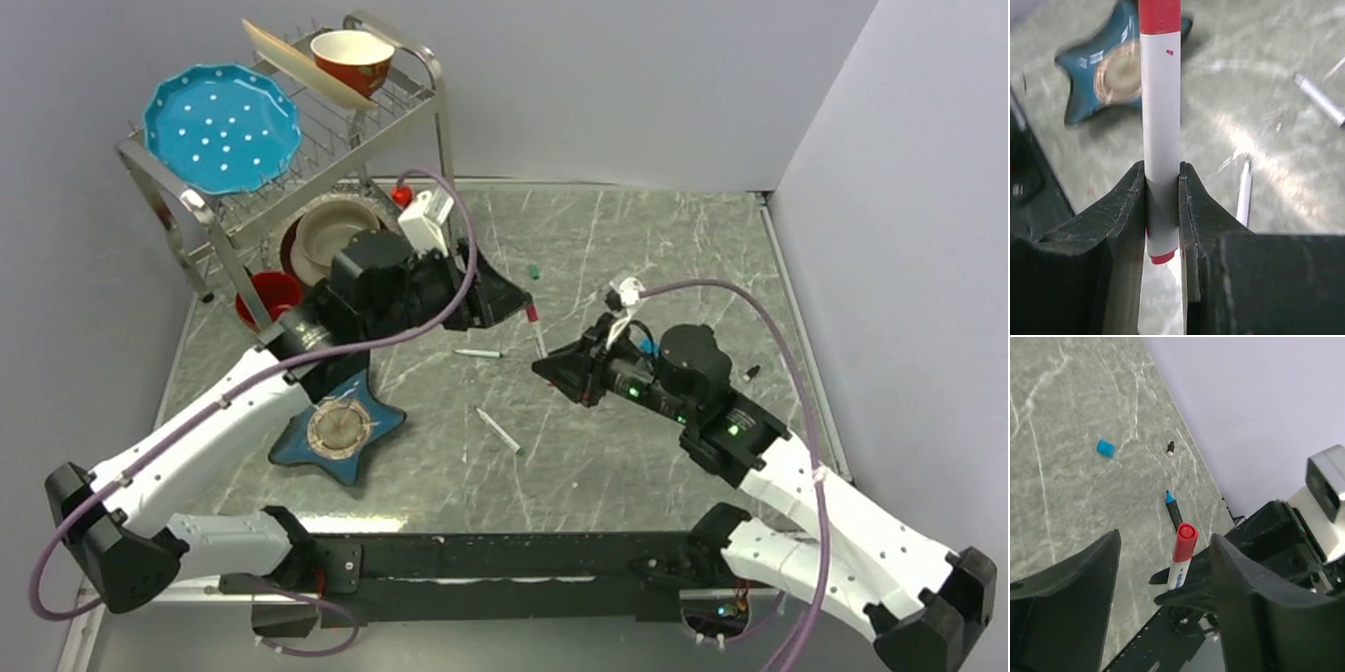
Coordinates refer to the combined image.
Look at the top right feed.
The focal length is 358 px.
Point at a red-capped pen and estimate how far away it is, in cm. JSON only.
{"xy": [1160, 93], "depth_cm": 10.7}
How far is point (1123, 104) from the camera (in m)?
0.501
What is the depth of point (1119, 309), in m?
0.071
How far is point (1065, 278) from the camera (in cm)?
4.7
